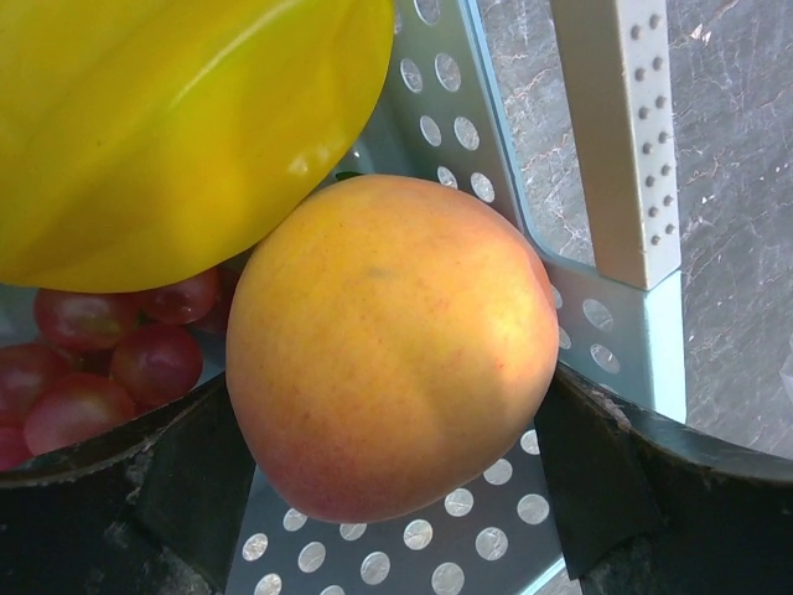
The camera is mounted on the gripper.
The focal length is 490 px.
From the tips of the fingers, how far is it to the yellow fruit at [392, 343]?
6.4 centimeters

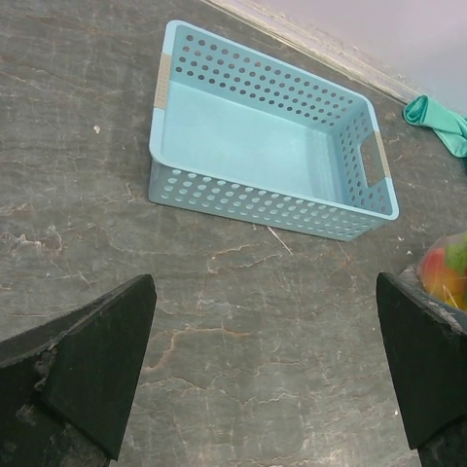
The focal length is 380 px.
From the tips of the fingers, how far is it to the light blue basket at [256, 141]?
39.8 centimeters

